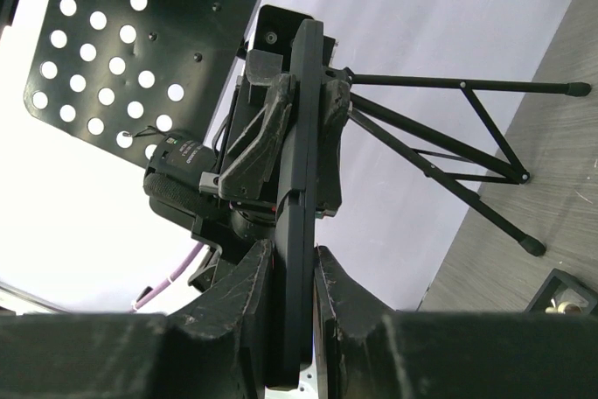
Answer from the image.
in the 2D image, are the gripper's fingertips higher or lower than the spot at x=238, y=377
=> In the 2D image, the gripper's fingertips appear higher than the spot at x=238, y=377.
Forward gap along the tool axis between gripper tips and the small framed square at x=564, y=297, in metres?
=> Projected onto the approach axis, the distance from the fingertips to the small framed square at x=564, y=297 comes to 0.087 metres.
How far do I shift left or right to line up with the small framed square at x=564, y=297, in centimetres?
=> With respect to the gripper tips, the lateral displacement of the small framed square at x=564, y=297 is 26.2 centimetres right.
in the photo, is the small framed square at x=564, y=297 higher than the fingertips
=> No.
